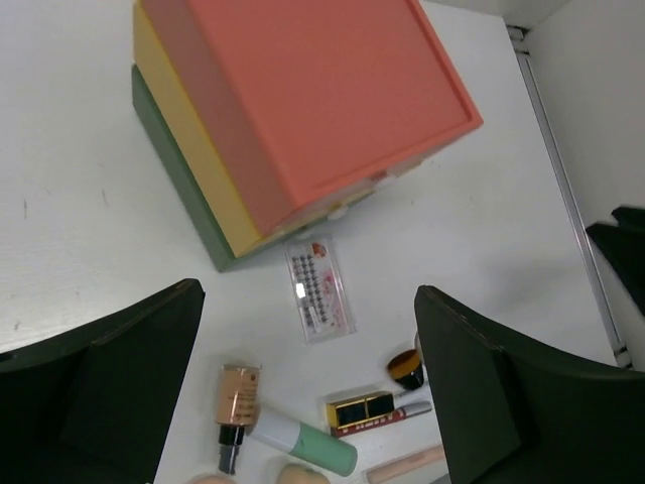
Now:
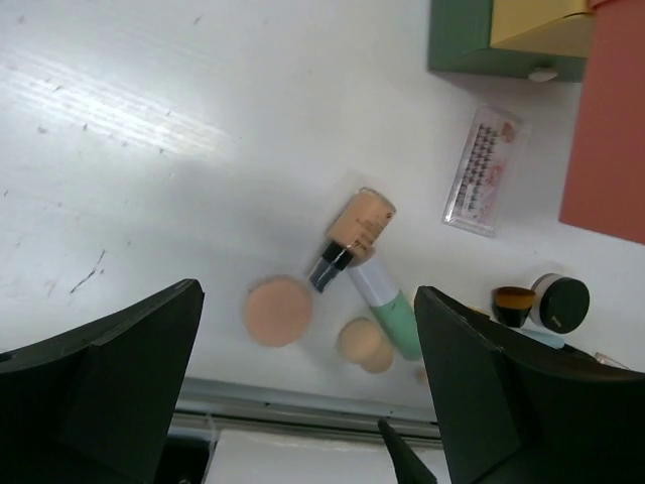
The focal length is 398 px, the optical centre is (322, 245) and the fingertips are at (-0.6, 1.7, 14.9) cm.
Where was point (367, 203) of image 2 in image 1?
[230, 379]
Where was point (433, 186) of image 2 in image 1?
[283, 323]
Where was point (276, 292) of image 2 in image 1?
out of view
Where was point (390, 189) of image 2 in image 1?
[249, 347]
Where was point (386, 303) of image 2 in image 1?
[295, 443]
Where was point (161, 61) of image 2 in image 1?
out of view
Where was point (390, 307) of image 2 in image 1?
[300, 444]
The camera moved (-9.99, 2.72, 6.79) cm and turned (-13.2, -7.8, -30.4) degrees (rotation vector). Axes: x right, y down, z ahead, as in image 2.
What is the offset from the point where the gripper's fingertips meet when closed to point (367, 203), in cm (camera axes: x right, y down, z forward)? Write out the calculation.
In image 1: (230, 379)
Lens distortion: small
Corrected for the turn = (230, 379) rotated by (13.2, 7.8, 30.4) degrees = (257, 238)
Shift in x = 257 - 367 = -110 px
Pixels from centre = 257 - 322 = -65 px
Depth = (focal length * move right - pixels from centre * move ahead) / shift = (398 * (-9.99) - (-65) * 6.79) / (-110) = (-3976.02 - (-441.35)) / (-110) = -3534.67 / (-110) = 32.1 cm
Right of the camera = (x - centre x) * depth / focal length = (367 - 322) * 32.1 / 398 = 3.6 cm
Down from the camera = (y - centre y) * depth / focal length = (203 - 245) * 32.1 / 398 = -3.4 cm
From the fingertips = (right, down, depth) - fingertips = (3.6, -3.4, 32.1) - (-0.6, 1.7, 14.9) = (4.2, -5.1, 17.2) cm
Between the fingers? no
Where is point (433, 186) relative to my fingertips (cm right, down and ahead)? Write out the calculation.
In image 1: (283, 323)
Lens distortion: small
Corrected for the turn = (283, 323) rotated by (13.2, 7.8, 30.4) degrees = (325, 218)
Shift in x = 325 - 433 = -108 px
Pixels from centre = 325 - 322 = 3 px
Depth = (focal length * move right - pixels from centre * move ahead) / shift = (398 * (-9.99) - 3 * 6.79) / (-108) = (-3976.02 - 20.37) / (-108) = -3996.39 / (-108) = 37.0 cm
Right of the camera = (x - centre x) * depth / focal length = (433 - 322) * 37.0 / 398 = 10.3 cm
Down from the camera = (y - centre y) * depth / focal length = (186 - 245) * 37.0 / 398 = -5.5 cm
From the fingertips = (right, down, depth) - fingertips = (10.3, -5.5, 37.0) - (-0.6, 1.7, 14.9) = (10.9, -7.2, 22.1) cm
Between the fingers? no
